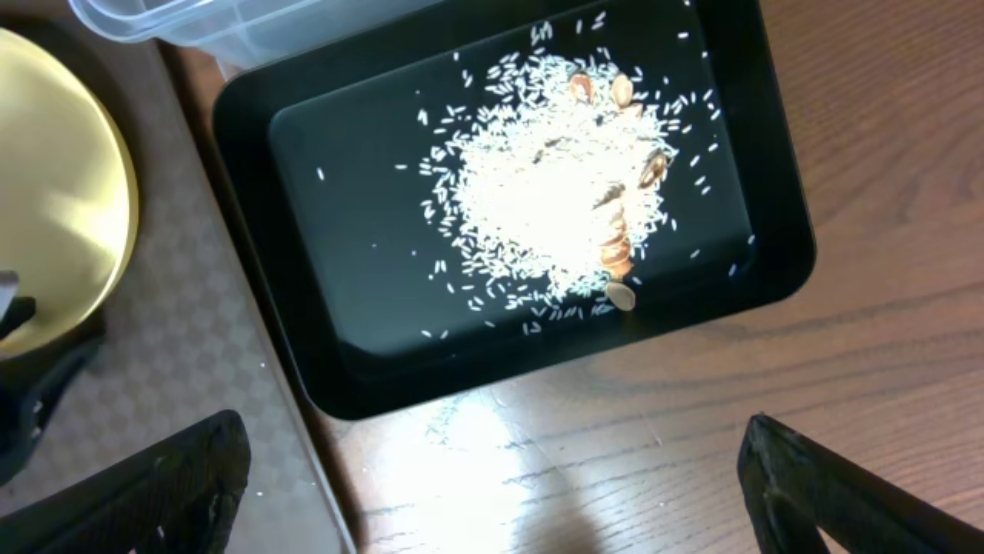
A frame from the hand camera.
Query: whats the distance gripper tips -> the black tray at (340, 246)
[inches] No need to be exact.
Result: 9 in
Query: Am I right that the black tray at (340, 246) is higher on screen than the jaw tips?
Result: yes
